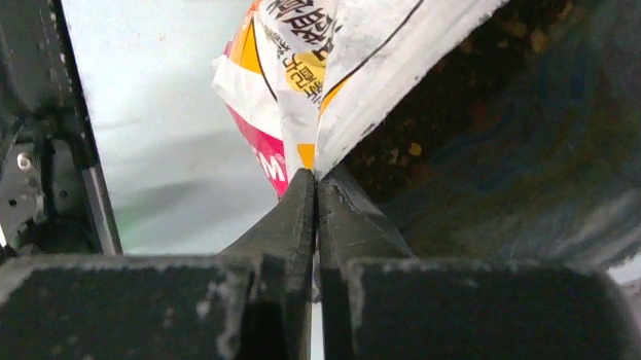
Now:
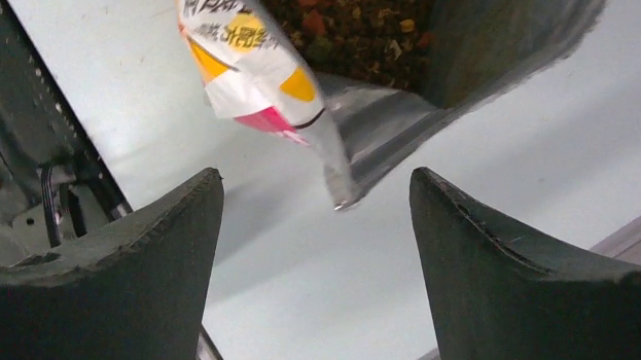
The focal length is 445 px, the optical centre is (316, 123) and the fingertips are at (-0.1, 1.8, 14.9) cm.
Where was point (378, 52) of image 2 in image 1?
[380, 149]
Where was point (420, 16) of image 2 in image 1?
[429, 148]
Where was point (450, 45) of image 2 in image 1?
[439, 193]
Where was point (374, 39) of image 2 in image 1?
[385, 137]
